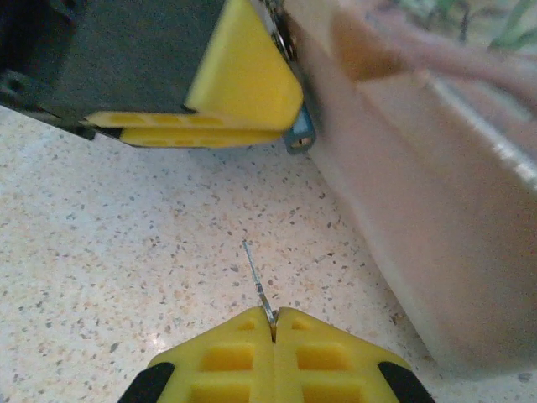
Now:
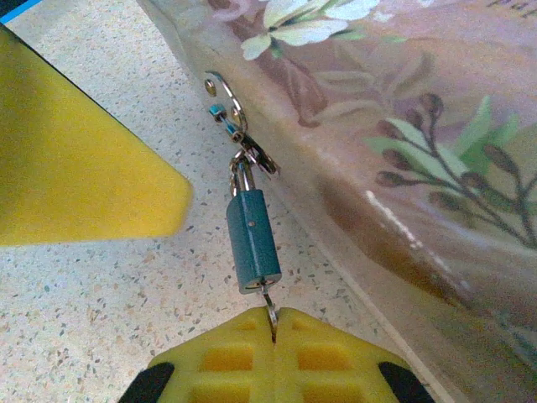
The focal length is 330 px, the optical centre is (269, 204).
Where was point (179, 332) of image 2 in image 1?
[250, 218]
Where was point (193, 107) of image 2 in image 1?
hidden
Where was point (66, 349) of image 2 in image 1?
[157, 237]
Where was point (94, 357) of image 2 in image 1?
[182, 240]
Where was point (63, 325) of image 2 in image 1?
[151, 221]
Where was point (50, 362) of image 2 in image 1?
[146, 246]
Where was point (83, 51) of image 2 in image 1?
hidden
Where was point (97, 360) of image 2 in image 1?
[185, 241]
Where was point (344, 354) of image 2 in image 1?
on the gripper
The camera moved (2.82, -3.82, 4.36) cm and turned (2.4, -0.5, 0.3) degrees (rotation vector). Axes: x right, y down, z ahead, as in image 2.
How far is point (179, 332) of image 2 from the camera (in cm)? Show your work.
Same point in image 1: (250, 218)
Lens distortion: small
Corrected for the turn = (250, 218) rotated by (-2.4, 0.5, -0.3) degrees = (253, 232)
Shift in y = 232 - 332 = -100 px
Pixels from centre = 232 - 204 = 28 px
Depth = (focal length · move down - pixels from centre · move ahead) / shift = (330 · (-3.82) - 28 · 4.36) / (-100) = (-1260.6 - 122.08) / (-100) = -1382.68 / (-100) = 13.8 cm
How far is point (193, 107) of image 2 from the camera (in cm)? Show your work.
Same point in image 1: hidden, so can't triangulate
Depth by eye ≈ 21.2 cm
